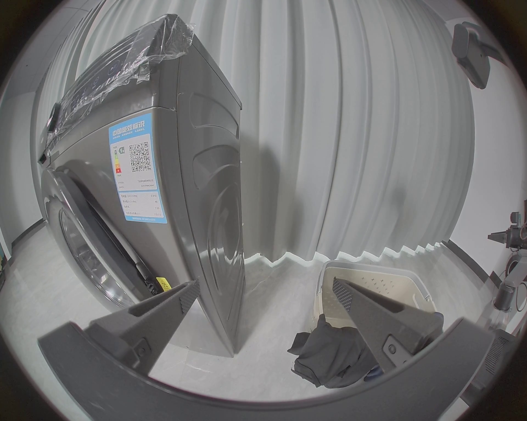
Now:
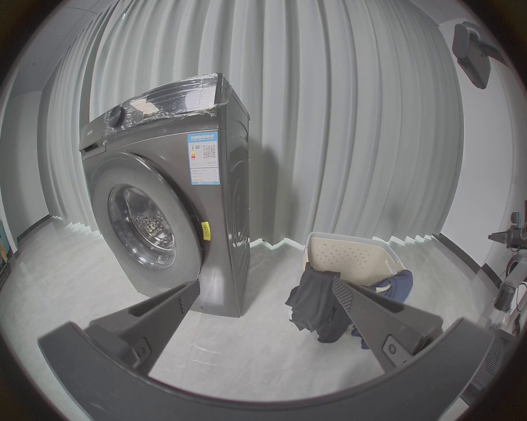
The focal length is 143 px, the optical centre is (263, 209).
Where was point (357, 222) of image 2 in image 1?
[369, 234]
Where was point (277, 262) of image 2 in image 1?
[278, 283]
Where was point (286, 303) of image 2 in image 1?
[290, 350]
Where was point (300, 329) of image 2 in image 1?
[304, 379]
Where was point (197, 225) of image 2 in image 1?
[153, 279]
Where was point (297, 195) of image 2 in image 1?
[302, 203]
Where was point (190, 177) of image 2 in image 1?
[122, 207]
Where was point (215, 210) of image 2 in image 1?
[172, 264]
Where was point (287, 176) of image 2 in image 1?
[290, 182]
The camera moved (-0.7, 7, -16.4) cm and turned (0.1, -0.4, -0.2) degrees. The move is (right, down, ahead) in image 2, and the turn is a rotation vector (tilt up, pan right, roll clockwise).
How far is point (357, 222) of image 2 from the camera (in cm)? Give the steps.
In image 1: (369, 234)
Lens distortion: too large to triangulate
Depth ≈ 99.1 cm
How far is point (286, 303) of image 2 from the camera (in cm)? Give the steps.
In image 1: (290, 350)
Lens distortion: too large to triangulate
Depth ≈ 47.5 cm
